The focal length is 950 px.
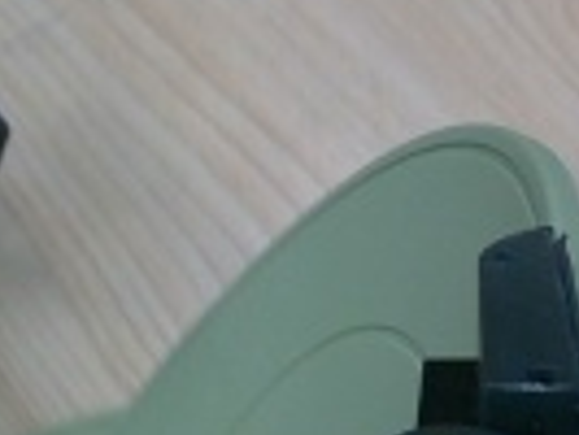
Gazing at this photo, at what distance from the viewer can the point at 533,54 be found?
11.39 inches

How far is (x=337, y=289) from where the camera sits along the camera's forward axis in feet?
0.625

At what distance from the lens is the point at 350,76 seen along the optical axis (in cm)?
30.7

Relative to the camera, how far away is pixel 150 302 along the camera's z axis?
27.3 cm

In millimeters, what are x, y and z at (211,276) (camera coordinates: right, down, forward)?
(-20, 16, 272)

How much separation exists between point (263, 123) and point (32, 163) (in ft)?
0.248

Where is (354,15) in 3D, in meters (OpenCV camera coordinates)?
(0.023, -0.069, 0.326)

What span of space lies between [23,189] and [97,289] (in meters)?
0.054

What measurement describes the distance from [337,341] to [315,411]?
1.4 cm

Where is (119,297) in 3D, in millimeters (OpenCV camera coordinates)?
(-45, 22, 277)

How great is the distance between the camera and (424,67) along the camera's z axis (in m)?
0.300

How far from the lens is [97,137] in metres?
0.324

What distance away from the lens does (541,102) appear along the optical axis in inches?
10.82

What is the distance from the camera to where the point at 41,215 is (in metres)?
0.308

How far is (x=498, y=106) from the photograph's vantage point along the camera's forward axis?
279 mm
